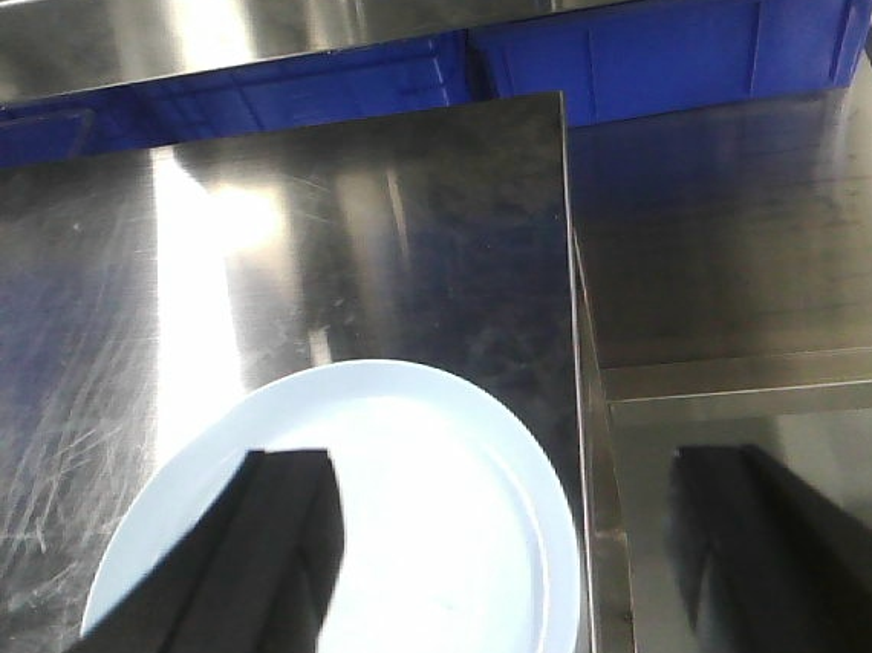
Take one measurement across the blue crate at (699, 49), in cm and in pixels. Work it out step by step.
Actual size ~ 45.3 cm
Edges: (490, 84), (869, 21)
Size in pixels = sqrt((869 - 490)**2 + (84 - 21)**2) = 384 px
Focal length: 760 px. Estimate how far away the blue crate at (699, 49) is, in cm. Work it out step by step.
Depth = focal length * actual size / size in pixels = 760 * 45.3 / 384 = 89.7 cm
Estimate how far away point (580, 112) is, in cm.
101.9
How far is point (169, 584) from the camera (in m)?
0.085
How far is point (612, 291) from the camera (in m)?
0.863
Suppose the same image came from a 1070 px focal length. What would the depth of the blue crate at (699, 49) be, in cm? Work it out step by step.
Depth = focal length * actual size / size in pixels = 1070 * 45.3 / 384 = 126.2 cm
